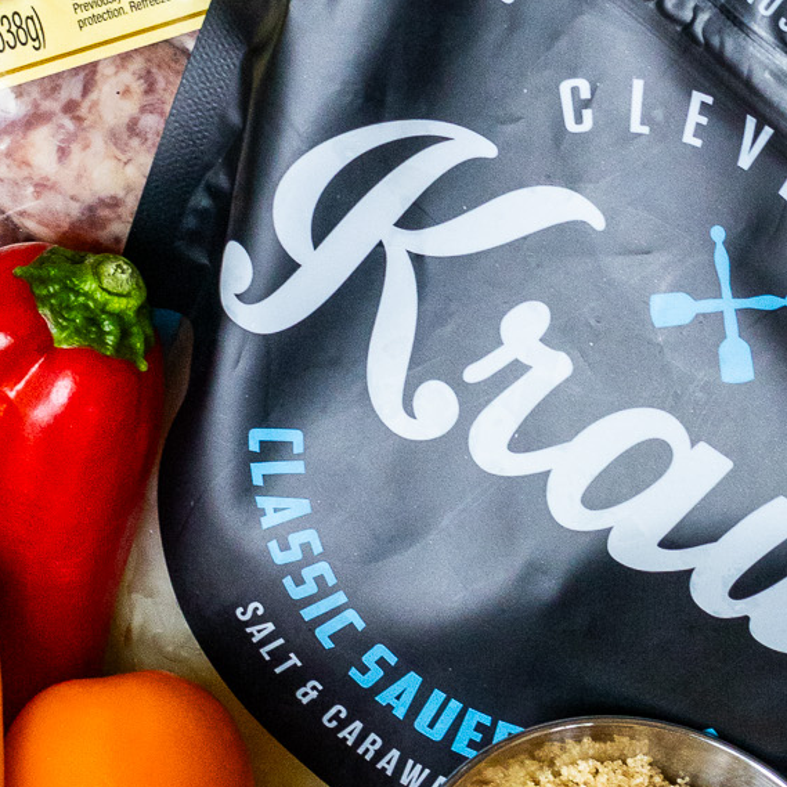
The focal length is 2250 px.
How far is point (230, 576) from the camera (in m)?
0.307
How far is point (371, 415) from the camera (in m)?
0.293
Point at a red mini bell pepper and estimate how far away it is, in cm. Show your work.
Position in the image: (29, 444)
Edges: (7, 715), (29, 245)
Size in the image = √((29 − 7)² + (715 − 245)²) = 471 px
Actual size ≈ 6.4 cm
Distance = focal length × actual size ÷ size in the image = 2250 × 6.4 ÷ 471 = 30.6 cm
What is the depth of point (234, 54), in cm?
29.5
